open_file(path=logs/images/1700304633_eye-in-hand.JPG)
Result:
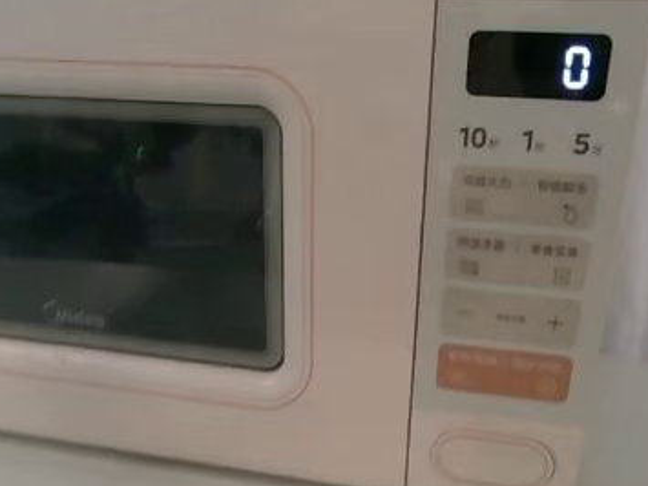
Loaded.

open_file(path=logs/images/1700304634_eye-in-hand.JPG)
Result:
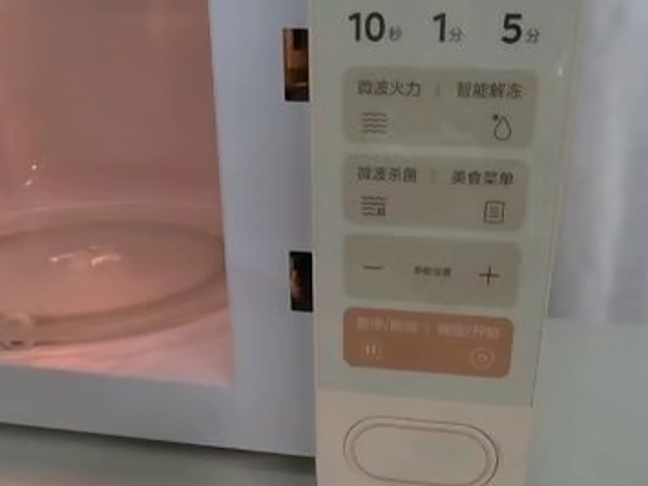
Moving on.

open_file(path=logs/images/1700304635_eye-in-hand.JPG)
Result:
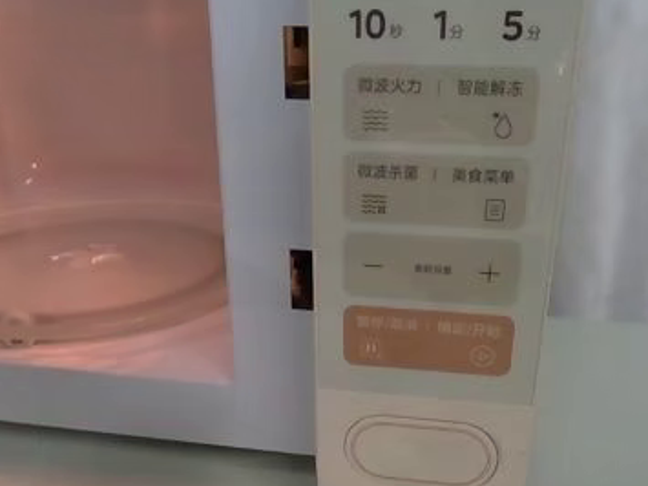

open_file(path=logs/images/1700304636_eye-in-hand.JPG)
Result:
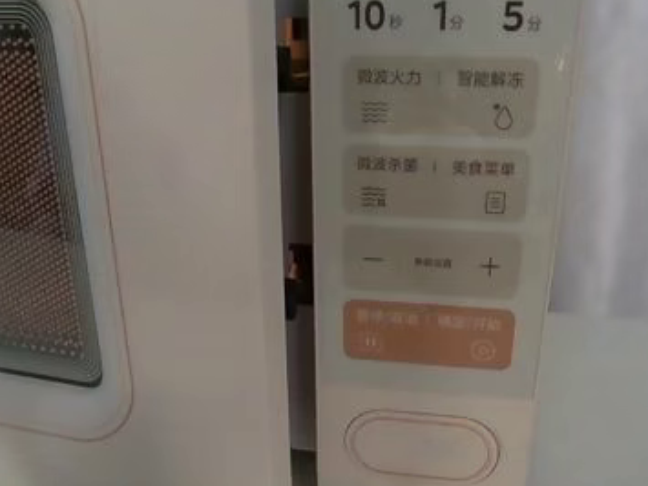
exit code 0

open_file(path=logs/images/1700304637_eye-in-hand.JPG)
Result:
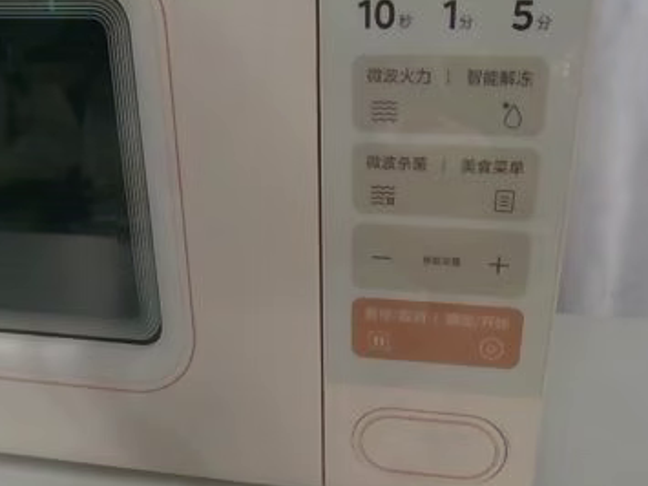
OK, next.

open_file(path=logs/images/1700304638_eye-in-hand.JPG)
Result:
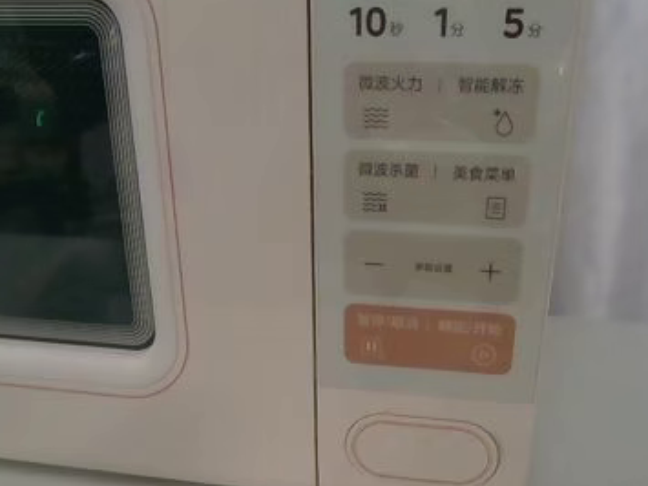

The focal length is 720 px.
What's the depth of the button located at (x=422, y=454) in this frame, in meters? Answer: 0.270 m.
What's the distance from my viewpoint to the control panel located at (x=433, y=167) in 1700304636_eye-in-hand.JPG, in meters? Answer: 0.224 m.
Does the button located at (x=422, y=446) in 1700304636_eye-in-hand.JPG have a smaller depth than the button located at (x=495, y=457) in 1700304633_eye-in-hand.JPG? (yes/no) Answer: Yes.
